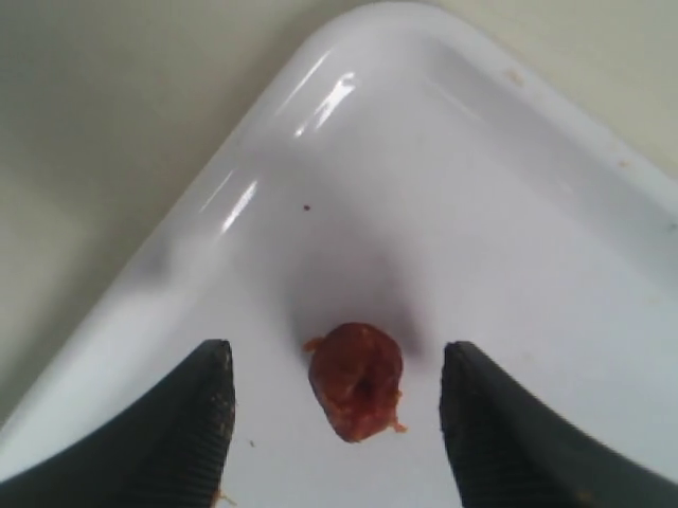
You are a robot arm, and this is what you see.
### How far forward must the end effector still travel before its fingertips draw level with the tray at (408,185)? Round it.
4 centimeters

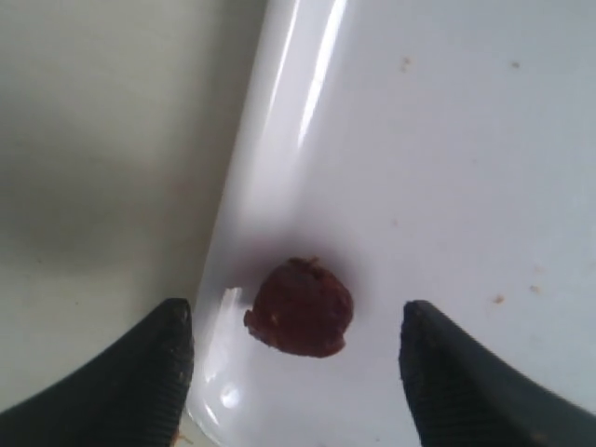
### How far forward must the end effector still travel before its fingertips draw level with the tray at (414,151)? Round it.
2 centimeters

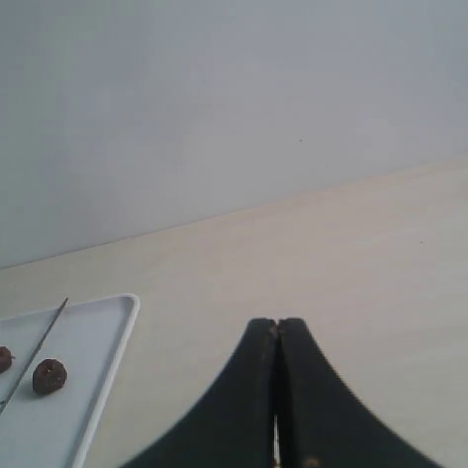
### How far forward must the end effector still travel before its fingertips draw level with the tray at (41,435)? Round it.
21 centimeters

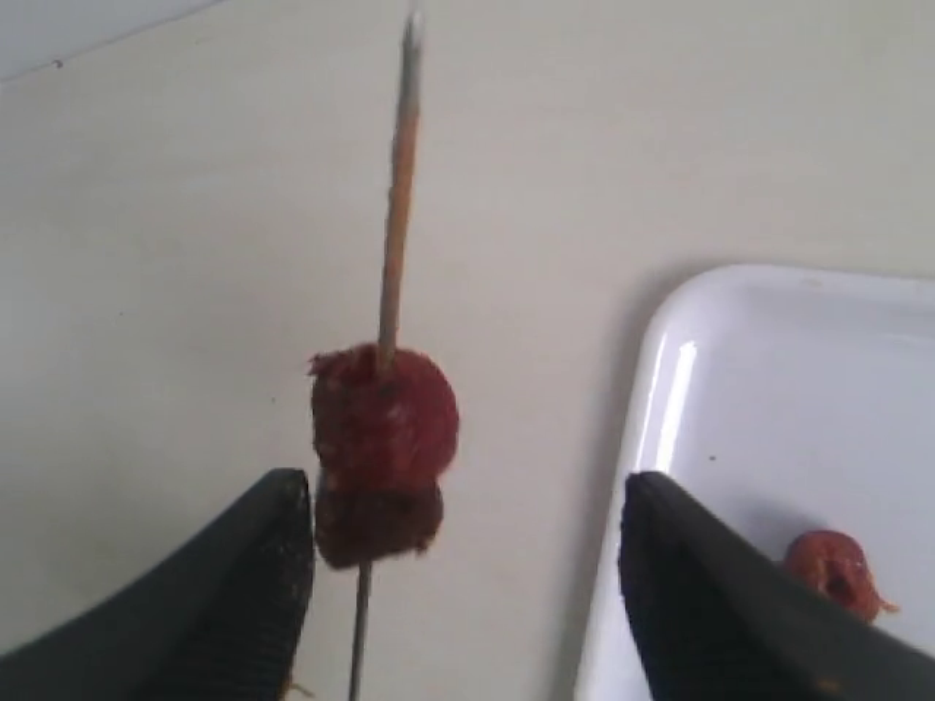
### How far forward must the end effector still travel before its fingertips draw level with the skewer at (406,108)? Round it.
26 centimeters

